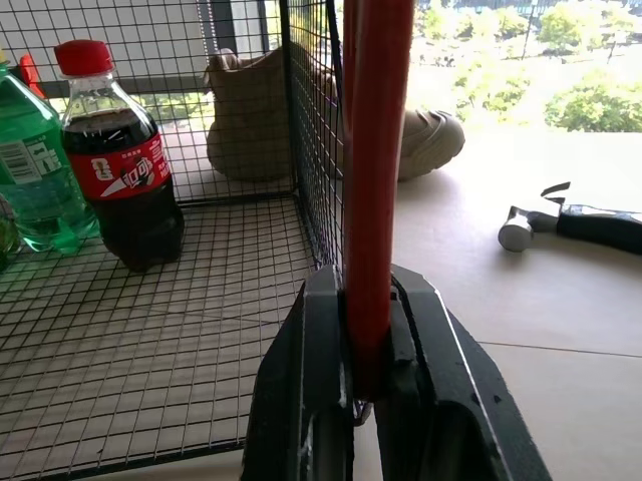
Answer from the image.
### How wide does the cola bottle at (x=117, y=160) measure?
approximately 0.058 metres

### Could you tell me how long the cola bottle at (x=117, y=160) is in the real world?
approximately 0.158 metres

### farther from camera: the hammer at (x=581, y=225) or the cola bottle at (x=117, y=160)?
the hammer

